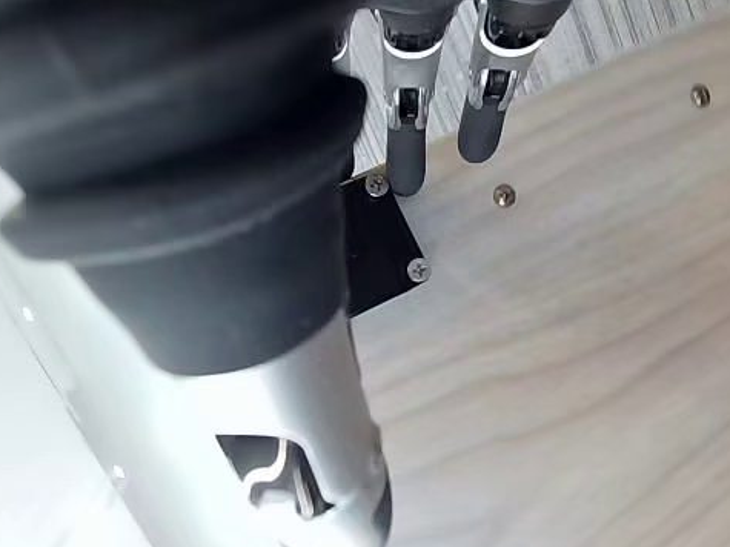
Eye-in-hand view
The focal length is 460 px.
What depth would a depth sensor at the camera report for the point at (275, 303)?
60 mm
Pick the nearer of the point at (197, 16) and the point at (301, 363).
the point at (197, 16)
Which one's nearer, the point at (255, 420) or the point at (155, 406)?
the point at (255, 420)
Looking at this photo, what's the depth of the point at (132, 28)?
38 mm
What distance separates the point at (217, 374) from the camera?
64 mm
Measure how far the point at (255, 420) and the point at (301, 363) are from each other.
11 mm
